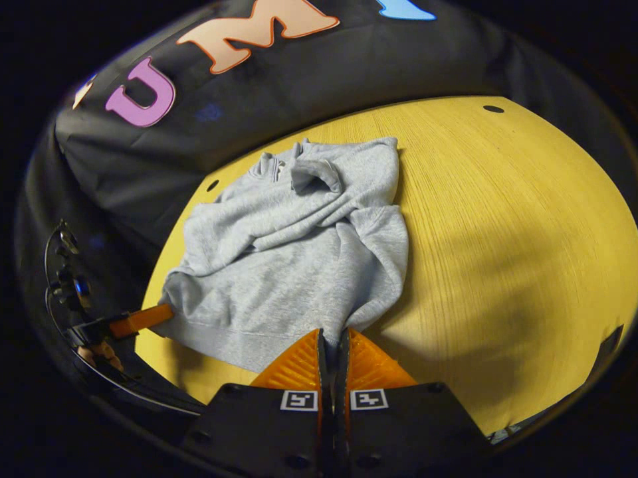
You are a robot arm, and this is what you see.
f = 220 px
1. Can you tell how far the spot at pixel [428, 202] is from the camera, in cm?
About 23.5 cm.
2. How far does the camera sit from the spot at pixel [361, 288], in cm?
About 16.9 cm.
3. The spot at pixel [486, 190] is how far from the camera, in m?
About 0.203 m.
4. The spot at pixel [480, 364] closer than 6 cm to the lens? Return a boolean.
False
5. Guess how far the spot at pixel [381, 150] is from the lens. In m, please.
About 0.283 m.
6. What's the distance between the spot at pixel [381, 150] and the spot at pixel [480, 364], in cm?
About 32.6 cm.
